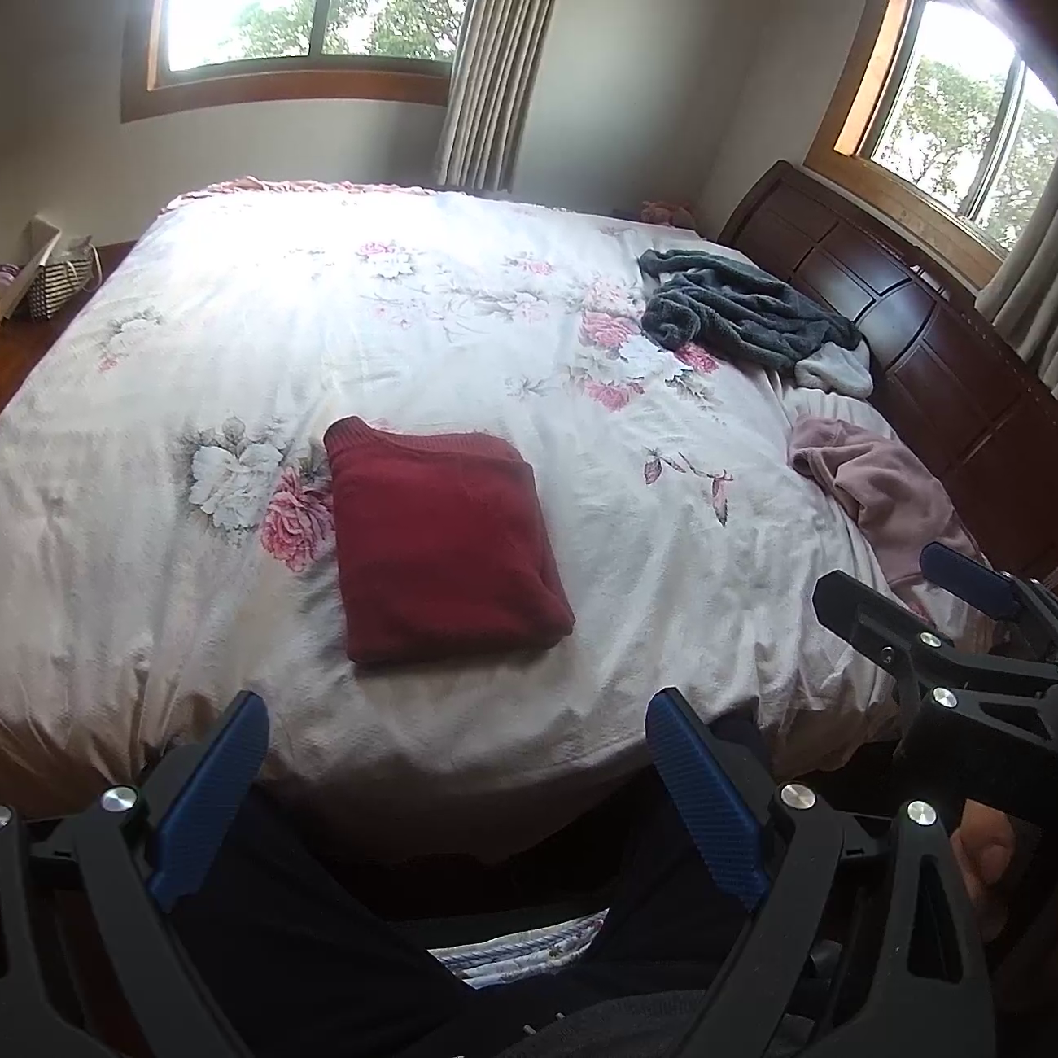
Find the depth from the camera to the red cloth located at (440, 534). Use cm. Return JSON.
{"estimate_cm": 51.3}
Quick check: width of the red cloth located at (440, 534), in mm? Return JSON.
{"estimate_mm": 230}
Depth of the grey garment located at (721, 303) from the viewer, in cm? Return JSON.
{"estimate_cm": 96.6}
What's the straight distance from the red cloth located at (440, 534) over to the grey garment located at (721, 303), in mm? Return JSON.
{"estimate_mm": 979}
